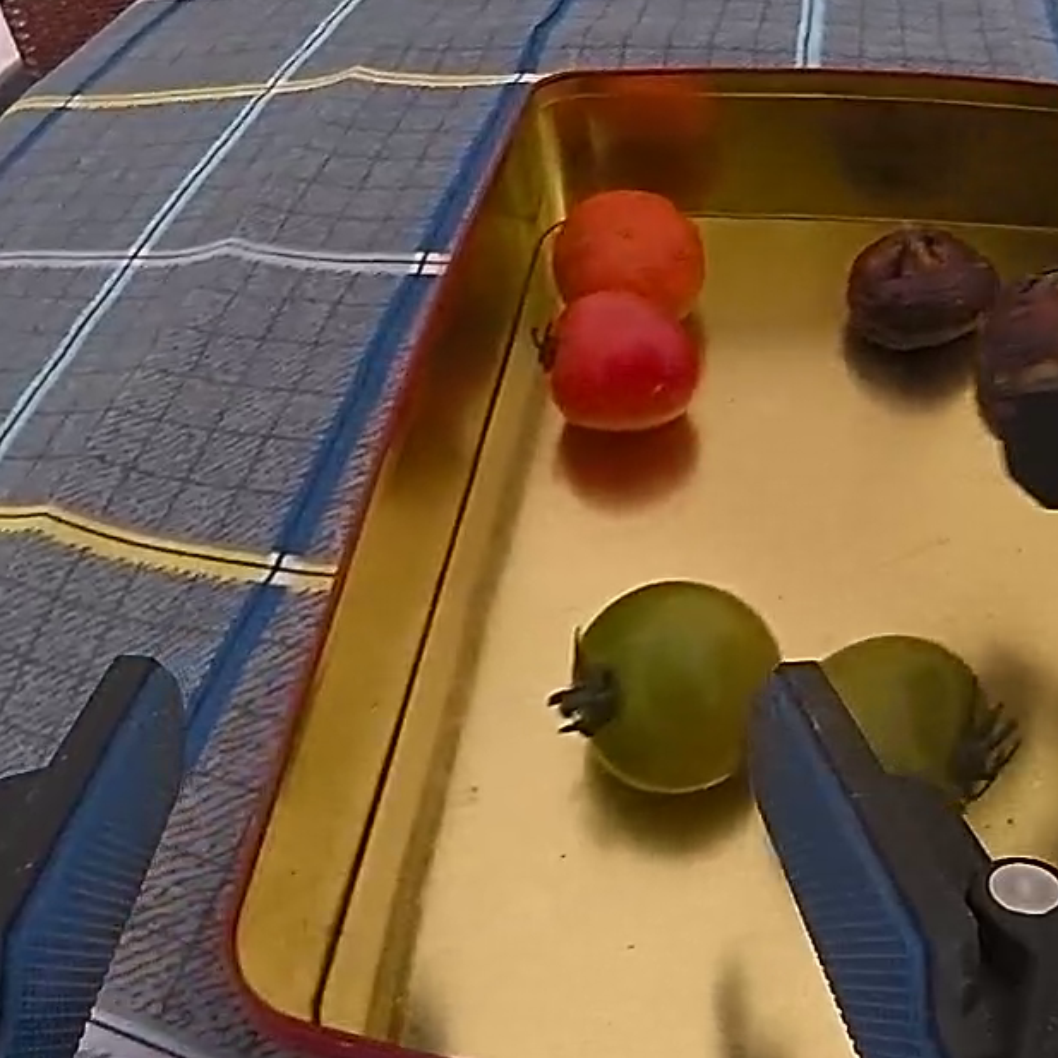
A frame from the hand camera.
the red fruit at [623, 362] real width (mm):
34
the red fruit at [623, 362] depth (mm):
223
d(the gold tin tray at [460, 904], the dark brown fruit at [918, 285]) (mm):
169
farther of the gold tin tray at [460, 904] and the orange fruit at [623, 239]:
orange fruit
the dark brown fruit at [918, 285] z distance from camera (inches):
9.1
